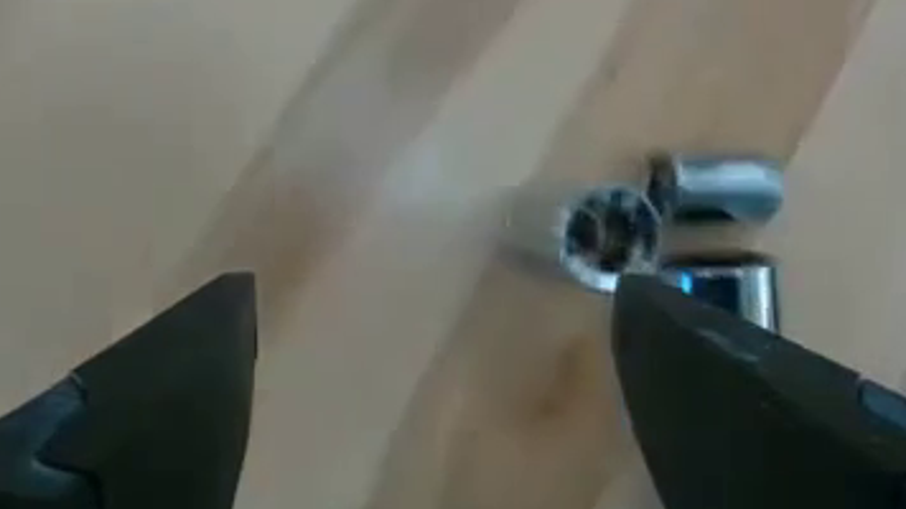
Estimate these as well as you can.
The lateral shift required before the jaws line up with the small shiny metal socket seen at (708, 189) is 0.050 m to the right.
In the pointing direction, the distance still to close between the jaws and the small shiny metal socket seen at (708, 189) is 0.036 m.
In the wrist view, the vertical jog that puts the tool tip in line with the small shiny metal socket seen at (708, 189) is 0.002 m up.
